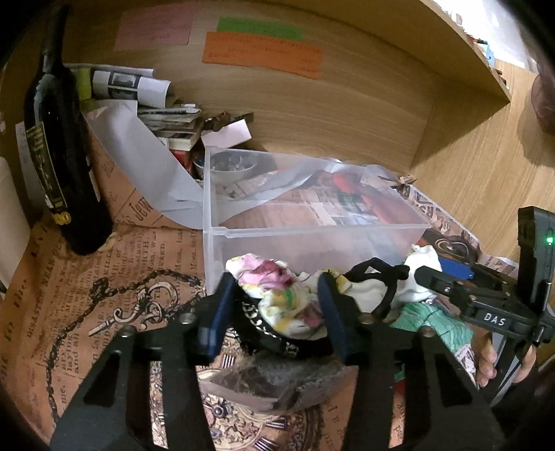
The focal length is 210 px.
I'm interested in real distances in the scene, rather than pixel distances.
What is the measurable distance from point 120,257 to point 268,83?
34.7cm

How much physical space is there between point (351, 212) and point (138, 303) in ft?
1.079

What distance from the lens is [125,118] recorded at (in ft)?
0.591

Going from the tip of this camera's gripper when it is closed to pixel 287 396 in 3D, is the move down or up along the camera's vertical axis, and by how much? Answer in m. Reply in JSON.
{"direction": "down", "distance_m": 0.057}

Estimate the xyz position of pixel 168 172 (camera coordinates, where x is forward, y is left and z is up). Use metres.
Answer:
(0.246, 0.142, 0.068)

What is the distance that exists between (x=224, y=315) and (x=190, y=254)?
0.143 meters

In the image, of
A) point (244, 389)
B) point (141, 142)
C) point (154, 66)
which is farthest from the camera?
point (154, 66)

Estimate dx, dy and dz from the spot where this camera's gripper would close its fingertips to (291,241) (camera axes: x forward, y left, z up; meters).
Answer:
(0.024, -0.011, 0.022)

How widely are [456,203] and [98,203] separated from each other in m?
0.624

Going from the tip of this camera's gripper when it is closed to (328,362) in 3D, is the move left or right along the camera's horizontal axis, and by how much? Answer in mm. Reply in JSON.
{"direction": "right", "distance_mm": 34}

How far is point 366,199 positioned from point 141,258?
33.8 cm

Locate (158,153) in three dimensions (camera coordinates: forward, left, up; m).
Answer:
(0.226, 0.150, 0.089)

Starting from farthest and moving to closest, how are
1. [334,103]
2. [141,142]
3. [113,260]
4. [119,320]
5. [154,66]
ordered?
[334,103], [154,66], [141,142], [113,260], [119,320]

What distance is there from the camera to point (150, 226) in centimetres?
21.2

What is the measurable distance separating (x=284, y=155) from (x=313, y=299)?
215mm

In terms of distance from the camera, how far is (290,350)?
10.0cm

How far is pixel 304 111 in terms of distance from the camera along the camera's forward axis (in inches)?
14.17

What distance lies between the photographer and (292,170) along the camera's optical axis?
1.011 feet

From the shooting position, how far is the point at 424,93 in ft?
1.131

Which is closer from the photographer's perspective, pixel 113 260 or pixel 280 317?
pixel 280 317

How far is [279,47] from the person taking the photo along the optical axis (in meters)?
0.271

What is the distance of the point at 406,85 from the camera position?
335 millimetres

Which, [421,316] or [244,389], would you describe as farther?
[421,316]

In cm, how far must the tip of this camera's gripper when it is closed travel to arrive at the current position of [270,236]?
3.0

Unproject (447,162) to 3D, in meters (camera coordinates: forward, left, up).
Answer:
(0.357, -0.390, 0.143)

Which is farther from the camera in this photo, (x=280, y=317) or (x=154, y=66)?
(x=154, y=66)

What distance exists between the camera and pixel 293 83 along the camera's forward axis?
12.64 inches
